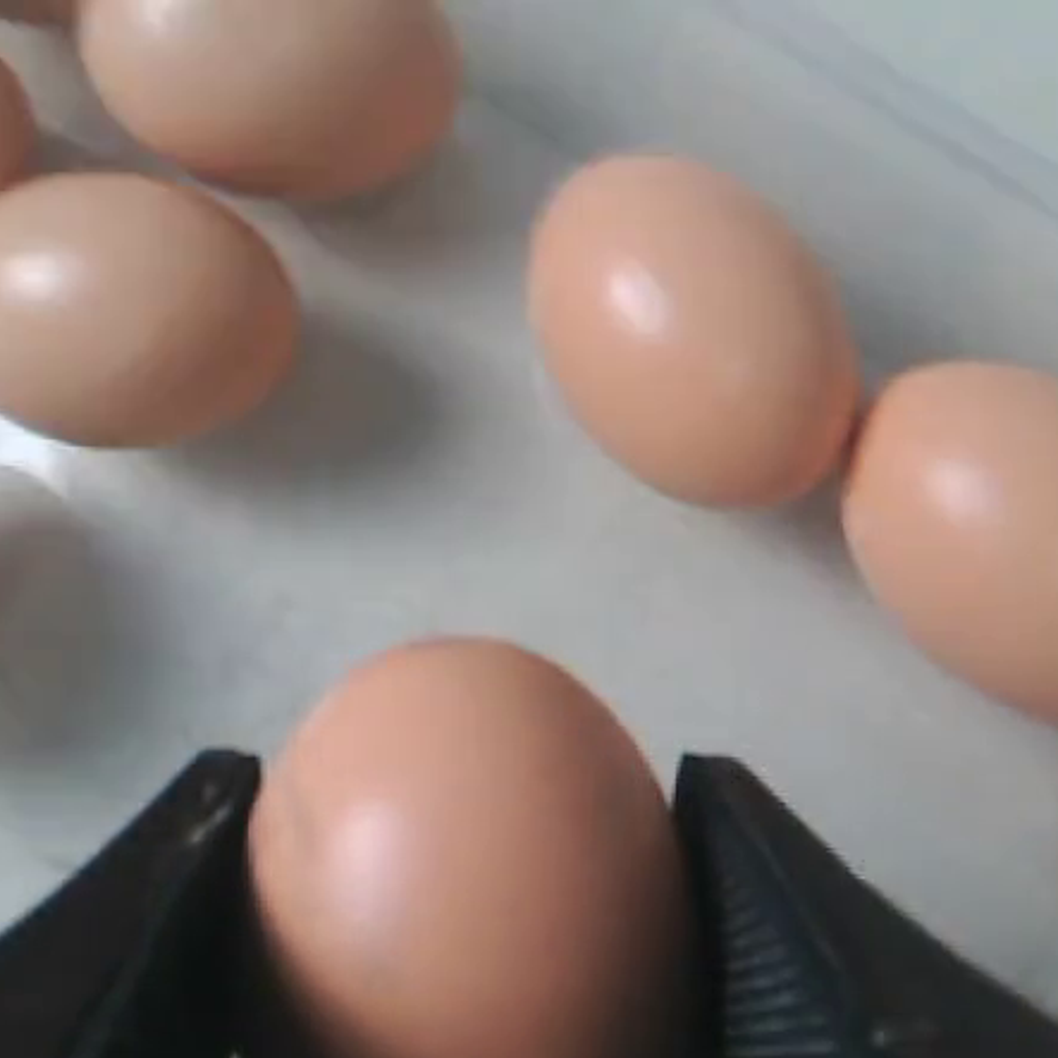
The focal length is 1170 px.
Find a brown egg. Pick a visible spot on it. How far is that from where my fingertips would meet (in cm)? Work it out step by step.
Where the fingertips would meet: at (473, 837), depth ≈ 12.0 cm
Brown egg: at (474, 901), depth ≈ 8.9 cm
Ahead = object depth − fingertip depth = 8.9 − 12.0 = -3.1 cm
Right of the fingertips ≈ 0.0 cm
Down from the fingertips ≈ -0.3 cm
Total distance = √(ahead² + right² + down²) = √((-3.1)² + 0.0² + (-0.3)²) = 3.1 cm
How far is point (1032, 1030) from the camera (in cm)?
7.2
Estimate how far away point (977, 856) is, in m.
0.189
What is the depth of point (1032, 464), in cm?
15.4
